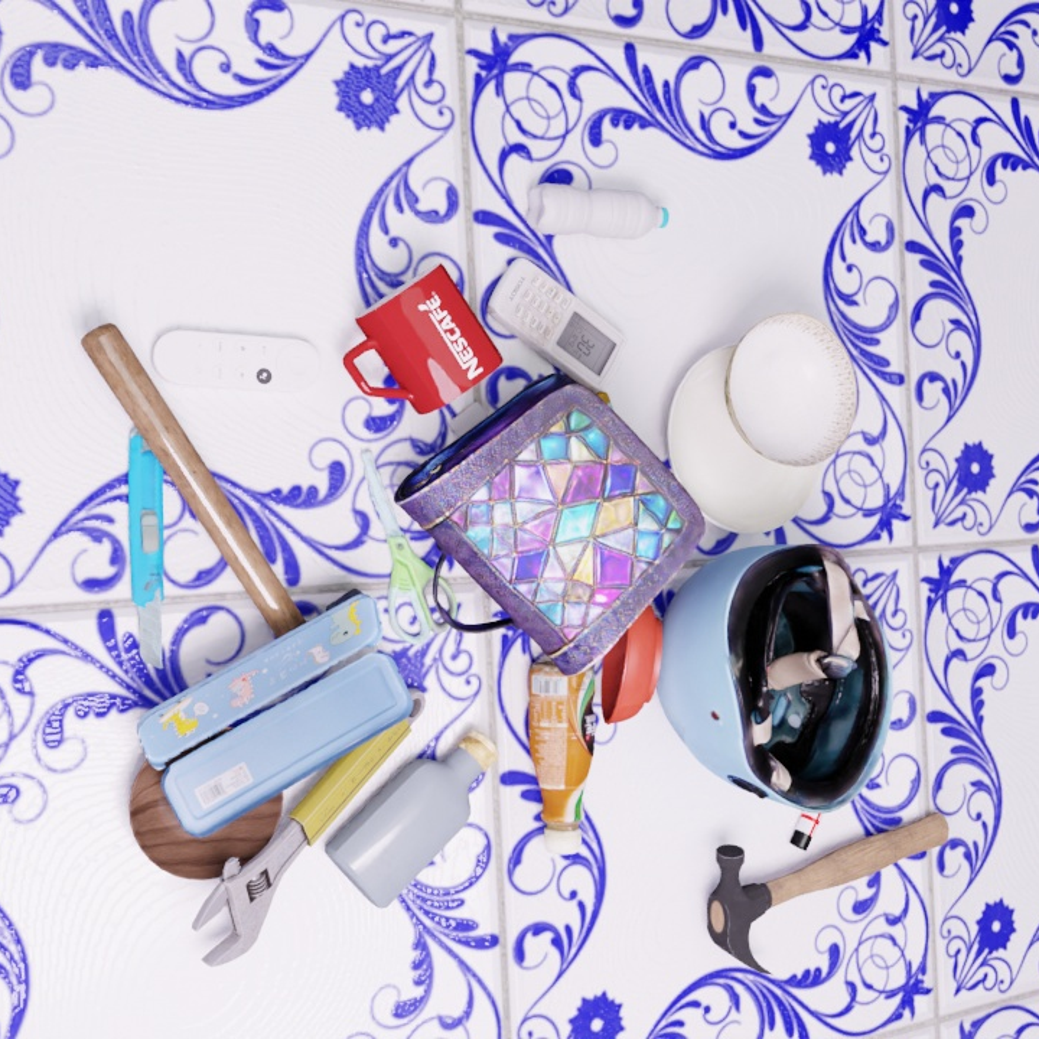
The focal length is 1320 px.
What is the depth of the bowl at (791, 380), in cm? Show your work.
Endpoints: (793, 313), (794, 466)
Physical size ≈ 14.3 cm
Size in the image = √((794 - 793)² + (466 - 313)²) = 153 px
Depth = focal length · physical size / size in the image = 1320 · 14.3 / 153 = 123.4 cm
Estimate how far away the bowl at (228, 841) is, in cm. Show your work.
Endpoints: (130, 787), (277, 826)
Physical size ≈ 12.0 cm
Size in the image = √((277 - 130)² + (826 - 787)²) = 152 px
Depth = focal length · physical size / size in the image = 1320 · 12.0 / 152 = 104.2 cm
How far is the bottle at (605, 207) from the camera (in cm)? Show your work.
Endpoints: (527, 207), (667, 218)
Physical size ≈ 12.8 cm
Size in the image = √((667 - 527)² + (218 - 207)²) = 140 px
Depth = focal length · physical size / size in the image = 1320 · 12.8 / 140 = 120.7 cm
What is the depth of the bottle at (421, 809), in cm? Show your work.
Endpoints: (349, 880), (488, 742)
Physical size ≈ 16.6 cm
Size in the image = √((488 - 349)² + (880 - 742)²) = 196 px
Depth = focal length · physical size / size in the image = 1320 · 16.6 / 196 = 111.8 cm
